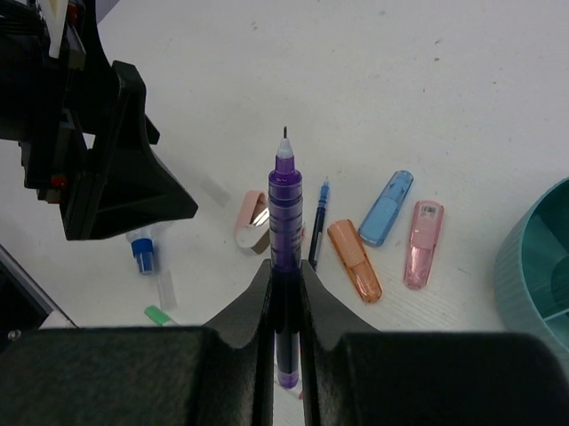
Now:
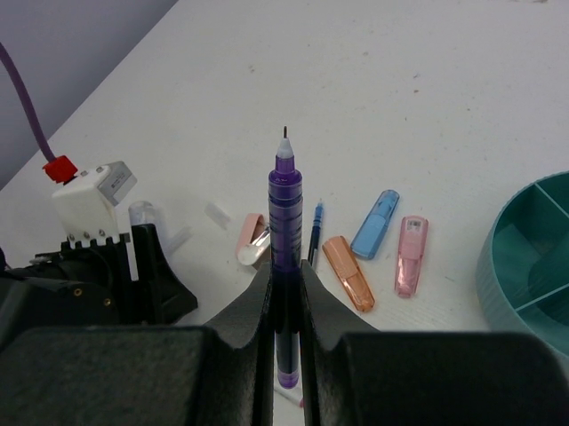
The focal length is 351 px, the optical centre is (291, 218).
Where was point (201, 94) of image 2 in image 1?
[197, 53]
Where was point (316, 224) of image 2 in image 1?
[321, 206]
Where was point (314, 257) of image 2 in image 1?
[318, 241]
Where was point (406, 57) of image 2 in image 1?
[428, 18]
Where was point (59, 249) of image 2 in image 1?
hidden
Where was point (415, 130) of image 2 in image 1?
[434, 104]
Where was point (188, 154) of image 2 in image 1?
[182, 121]
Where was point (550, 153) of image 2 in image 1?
out of view
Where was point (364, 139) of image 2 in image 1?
[377, 112]
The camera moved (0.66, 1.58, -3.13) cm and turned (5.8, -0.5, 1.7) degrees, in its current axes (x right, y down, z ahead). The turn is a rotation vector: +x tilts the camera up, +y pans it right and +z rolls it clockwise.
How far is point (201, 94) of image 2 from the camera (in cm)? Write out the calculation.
Match in image 1: (197, 53)
Lens distortion: small
Without the rotation = (197, 53) rotated by (-5.8, 0.5, -1.7) degrees = (200, 98)
Parallax in y = 98 - 94 = 4 px, too small to triangulate
Estimated depth ≈ 57.3 cm
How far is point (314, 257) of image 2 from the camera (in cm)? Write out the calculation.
Match in image 1: (318, 241)
Lens distortion: small
Without the rotation = (318, 241) rotated by (-5.8, 0.5, -1.7) degrees = (323, 276)
Parallax in y = 276 - 257 = 19 px
Pixels from centre = 276 - 218 = 58 px
Depth = (focal length · move down - pixels from centre · move ahead) / parallax = (351 · 1.58 - 58 · (-3.13)) / 19 = (554.58 - (-181.54)) / 19 = 736.12 / 19 = 38.7 cm
